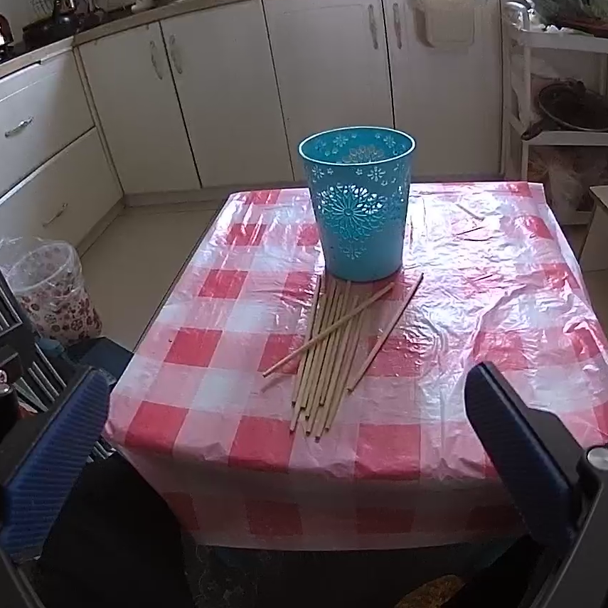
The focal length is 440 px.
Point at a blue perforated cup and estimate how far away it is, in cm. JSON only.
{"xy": [356, 168], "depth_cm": 44.1}
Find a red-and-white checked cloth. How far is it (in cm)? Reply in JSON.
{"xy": [400, 473], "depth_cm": 31.8}
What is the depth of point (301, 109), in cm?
141.7
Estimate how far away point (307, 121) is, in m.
1.439
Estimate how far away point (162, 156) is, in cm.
162.2
